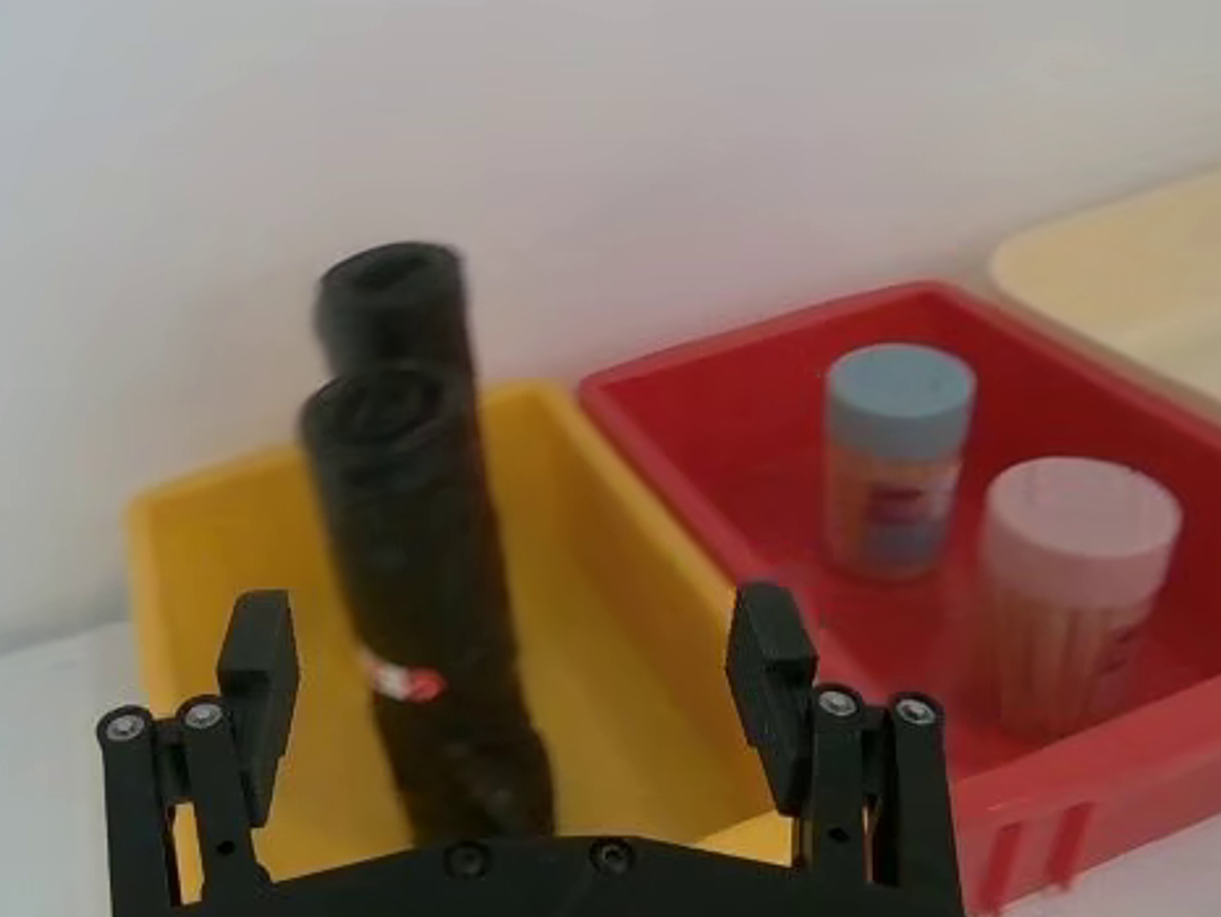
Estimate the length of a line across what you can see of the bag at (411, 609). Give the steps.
Physical span ≈ 4.2 cm
Edges: (353, 622), (507, 590)
Span in pixels = √((507 − 353)² + (622 − 590)²) = 157 px
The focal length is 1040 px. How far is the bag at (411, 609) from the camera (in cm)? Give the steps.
Depth = focal length × physical span / span in pixels = 1040 × 4.2 / 157 = 27.8 cm
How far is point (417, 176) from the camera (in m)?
0.392
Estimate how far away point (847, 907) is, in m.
0.109
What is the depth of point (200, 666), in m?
0.380
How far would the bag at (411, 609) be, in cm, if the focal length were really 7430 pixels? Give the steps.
Depth = focal length × physical span / span in pixels = 7430 × 4.2 / 157 = 198.8 cm
